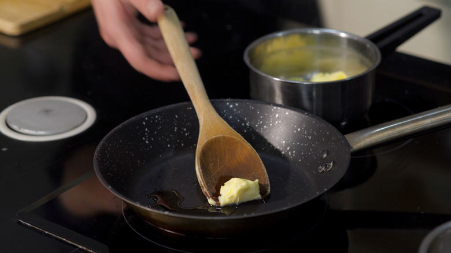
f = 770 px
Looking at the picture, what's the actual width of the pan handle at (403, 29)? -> ~0.025 m.
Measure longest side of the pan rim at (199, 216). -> ~0.213 m.
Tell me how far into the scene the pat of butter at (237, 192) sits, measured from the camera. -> ~0.694 m.
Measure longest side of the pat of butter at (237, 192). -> ~0.048 m.
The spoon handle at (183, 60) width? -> ~0.018 m.
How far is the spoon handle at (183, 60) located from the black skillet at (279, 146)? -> ~0.134 m.
